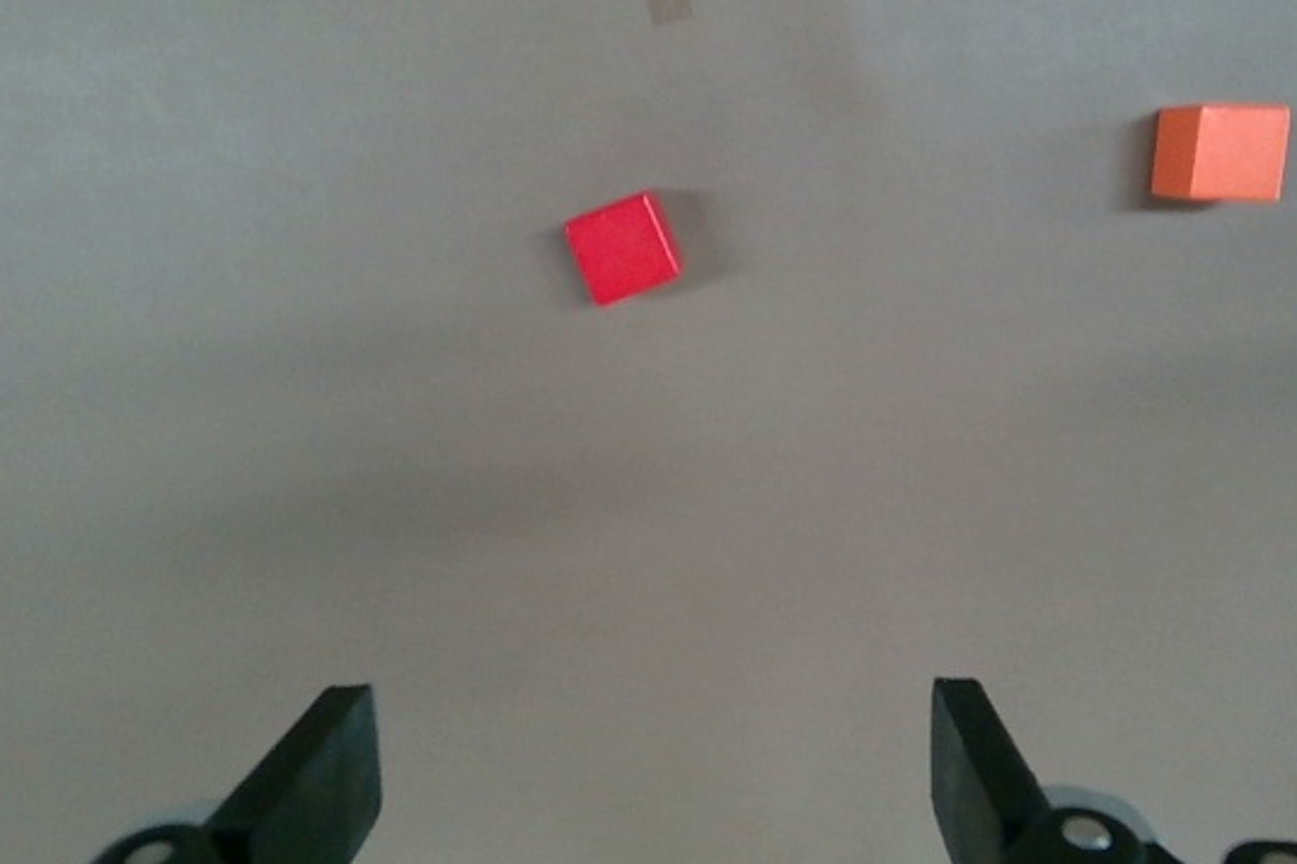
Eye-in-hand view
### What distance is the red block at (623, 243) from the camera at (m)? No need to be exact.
0.49 m or so.

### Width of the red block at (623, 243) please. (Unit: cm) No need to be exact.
Something like 5 cm.

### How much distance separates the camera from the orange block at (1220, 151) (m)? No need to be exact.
Roughly 0.49 m.

